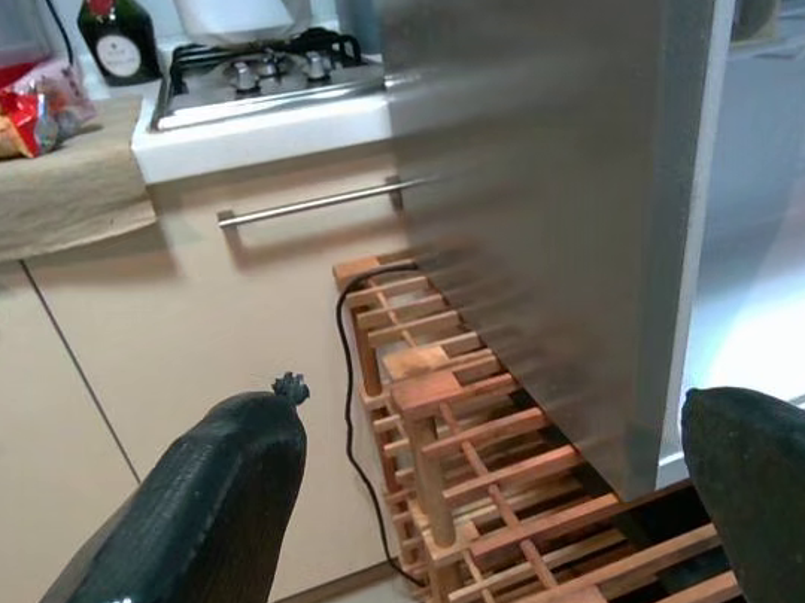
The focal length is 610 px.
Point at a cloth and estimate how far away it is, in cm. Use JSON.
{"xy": [78, 195], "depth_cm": 55.3}
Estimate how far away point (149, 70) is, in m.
0.938
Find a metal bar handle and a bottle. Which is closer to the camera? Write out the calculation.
Metal bar handle: pixel (230, 221), depth ≈ 61.7 cm
Bottle: pixel (115, 24), depth ≈ 89.6 cm
Depths: 61.7 < 89.6
Answer: metal bar handle
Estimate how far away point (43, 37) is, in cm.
84.9
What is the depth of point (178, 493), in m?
0.065
